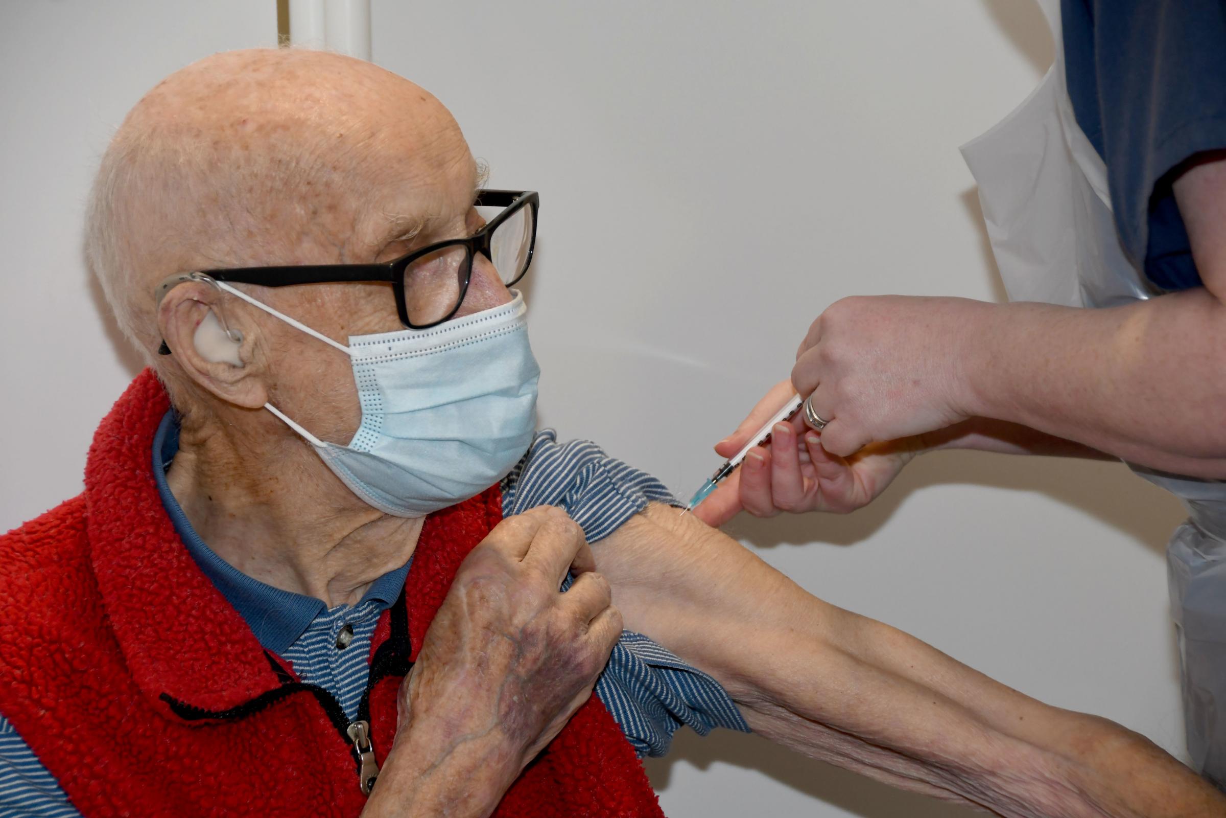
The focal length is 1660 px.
How far is the blue striped sleeve at (635,657) from me, looking through this camera? Answer in cm. No need to be exact. Leave out the unit.
84
Could you estimate how far the syringe is from the camera? Answer in cm. No need to be exact. Leave out the unit.
93
What would the black-framed glasses measure tip to tip? Answer in cm. No need to be exact. Leave out the unit.
17
